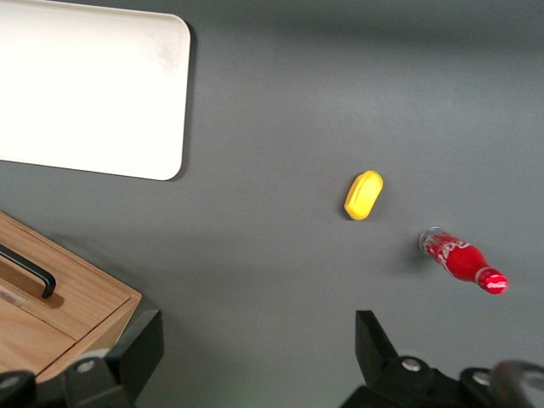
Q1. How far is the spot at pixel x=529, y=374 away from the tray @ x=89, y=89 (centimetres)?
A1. Approx. 64.1 centimetres.

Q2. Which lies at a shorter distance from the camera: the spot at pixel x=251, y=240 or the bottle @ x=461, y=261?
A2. The bottle @ x=461, y=261.

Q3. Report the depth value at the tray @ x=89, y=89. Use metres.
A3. Approx. 0.542 metres.

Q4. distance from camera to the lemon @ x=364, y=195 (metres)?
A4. Approx. 0.510 metres.

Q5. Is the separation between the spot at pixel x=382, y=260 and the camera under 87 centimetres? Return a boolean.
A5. True

